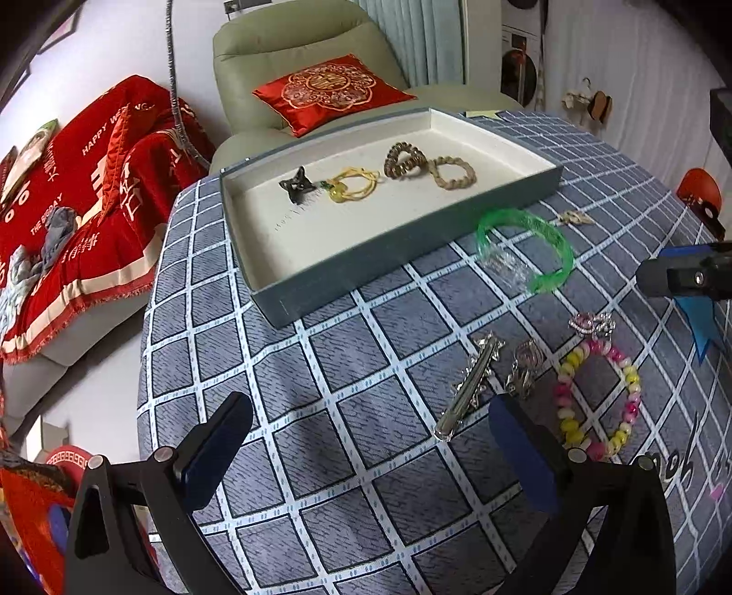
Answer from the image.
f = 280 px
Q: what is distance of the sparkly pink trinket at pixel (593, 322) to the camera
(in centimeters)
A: ~14.0cm
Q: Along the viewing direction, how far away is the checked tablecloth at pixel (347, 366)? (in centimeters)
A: ~14.8cm
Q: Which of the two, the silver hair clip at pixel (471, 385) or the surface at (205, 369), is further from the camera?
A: The surface at (205, 369)
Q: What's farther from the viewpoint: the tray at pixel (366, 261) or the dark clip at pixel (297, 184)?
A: The dark clip
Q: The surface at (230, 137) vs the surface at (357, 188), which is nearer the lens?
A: The surface at (357, 188)
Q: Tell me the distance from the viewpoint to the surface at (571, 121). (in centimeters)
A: ~139.8cm
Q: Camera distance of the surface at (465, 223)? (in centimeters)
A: ~18.3cm
